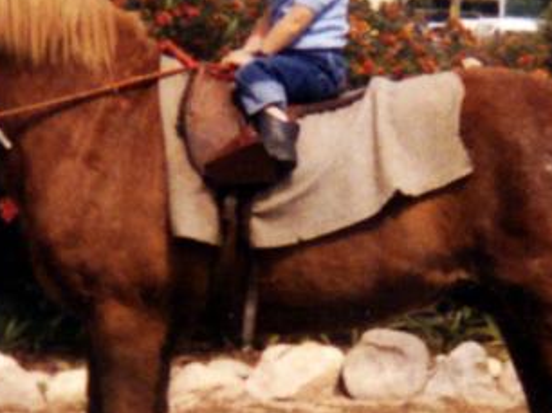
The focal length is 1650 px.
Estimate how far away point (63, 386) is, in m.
9.953
